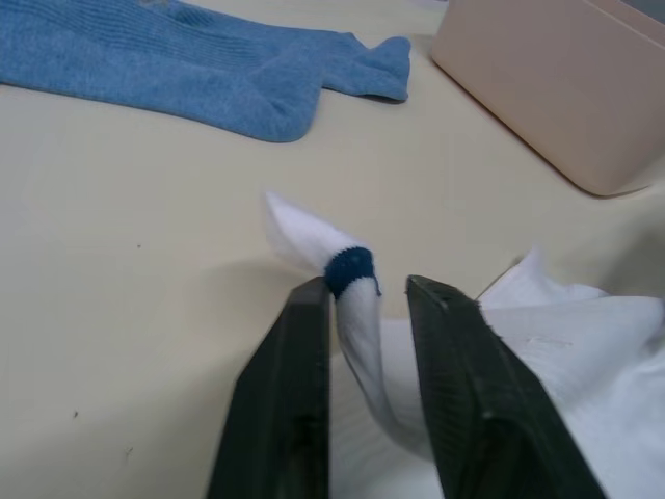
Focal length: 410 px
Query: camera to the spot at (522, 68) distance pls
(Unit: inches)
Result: 12.4
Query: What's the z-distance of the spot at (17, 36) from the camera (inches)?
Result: 7.3
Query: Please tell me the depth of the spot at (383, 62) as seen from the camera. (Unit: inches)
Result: 12.6
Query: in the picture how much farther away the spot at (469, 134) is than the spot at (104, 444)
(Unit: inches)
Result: 8.2
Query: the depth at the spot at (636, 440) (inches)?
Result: 5.9
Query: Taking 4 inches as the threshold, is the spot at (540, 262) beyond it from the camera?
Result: Yes
